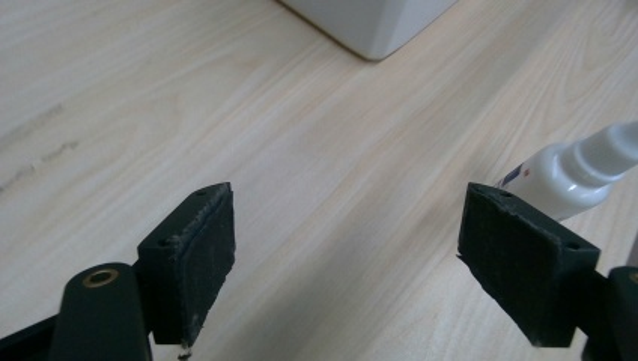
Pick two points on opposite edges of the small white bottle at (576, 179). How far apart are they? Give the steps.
Actual size ≈ 2.9 cm
Endpoints: (564, 143), (586, 210)
Apparent size = sqrt((586 - 564)^2 + (210 - 143)^2) = 71 px
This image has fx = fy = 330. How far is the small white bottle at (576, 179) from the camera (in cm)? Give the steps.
Distance = focal length * actual size / apparent size = 330 * 2.9 / 71 = 13.5 cm
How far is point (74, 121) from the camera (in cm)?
17.8
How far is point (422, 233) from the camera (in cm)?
17.0
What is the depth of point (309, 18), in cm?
22.6
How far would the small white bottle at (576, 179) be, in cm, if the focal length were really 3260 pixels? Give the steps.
Distance = focal length * actual size / apparent size = 3260 * 2.9 / 71 = 133.2 cm
